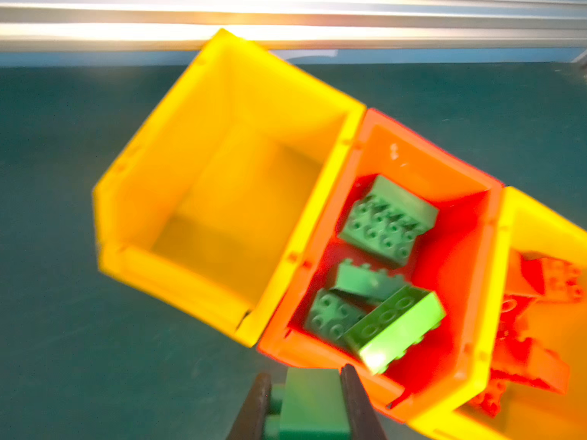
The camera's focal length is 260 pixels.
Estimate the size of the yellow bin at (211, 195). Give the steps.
True size ≈ 18.2 cm
Edge pixels: (158, 298), (285, 62)
Apparent size = √((285 - 158)² + (298 - 62)²) = 268 px
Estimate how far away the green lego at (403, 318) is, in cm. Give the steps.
True size ≈ 6.7 cm
Edge pixels: (358, 356), (435, 293)
Apparent size = √((435 - 358)² + (356 - 293)²) = 99 px
Depth = focal length × true size / apparent size = 260 × 6.7 / 99 = 17.6 cm
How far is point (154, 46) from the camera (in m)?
0.202
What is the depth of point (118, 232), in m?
0.168
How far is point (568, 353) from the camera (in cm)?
20.8
